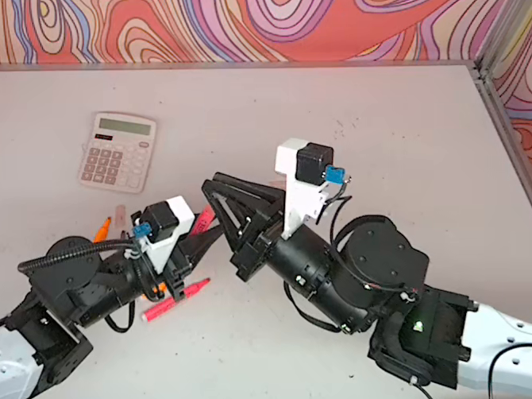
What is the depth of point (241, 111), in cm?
116.3
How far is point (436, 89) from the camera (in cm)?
123.9
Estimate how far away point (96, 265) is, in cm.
57.9
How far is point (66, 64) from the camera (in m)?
1.261
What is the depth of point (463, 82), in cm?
124.4
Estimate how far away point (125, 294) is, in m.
0.643
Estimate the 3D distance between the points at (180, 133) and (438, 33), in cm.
60.4
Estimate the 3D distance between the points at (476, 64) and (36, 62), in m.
0.968
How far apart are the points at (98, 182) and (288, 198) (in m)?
0.548
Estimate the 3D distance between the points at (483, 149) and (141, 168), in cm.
66.1
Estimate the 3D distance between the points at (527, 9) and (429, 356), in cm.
90.4
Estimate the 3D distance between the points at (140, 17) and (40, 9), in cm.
19.9
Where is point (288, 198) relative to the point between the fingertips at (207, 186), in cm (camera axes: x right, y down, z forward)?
7.3, 0.2, -8.6
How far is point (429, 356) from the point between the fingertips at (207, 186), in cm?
26.5
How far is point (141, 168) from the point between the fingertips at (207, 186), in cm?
42.8
